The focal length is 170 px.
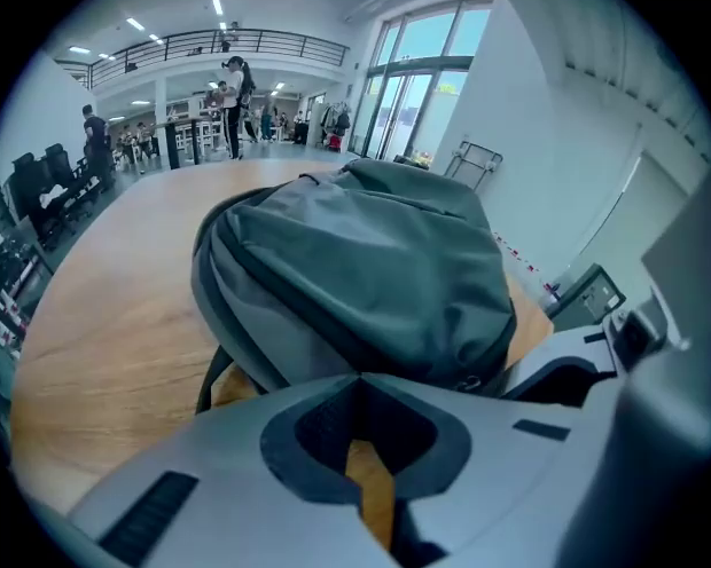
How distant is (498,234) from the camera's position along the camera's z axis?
1841mm

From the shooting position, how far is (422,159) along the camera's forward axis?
9.254 feet

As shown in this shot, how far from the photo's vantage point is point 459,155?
75.99 inches

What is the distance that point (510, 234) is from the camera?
1.708 meters

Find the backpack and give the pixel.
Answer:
(369,267)

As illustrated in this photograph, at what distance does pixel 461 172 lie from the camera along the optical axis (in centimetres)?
197.2

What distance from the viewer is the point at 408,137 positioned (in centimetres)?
291.2

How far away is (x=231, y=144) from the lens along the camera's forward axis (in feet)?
5.657
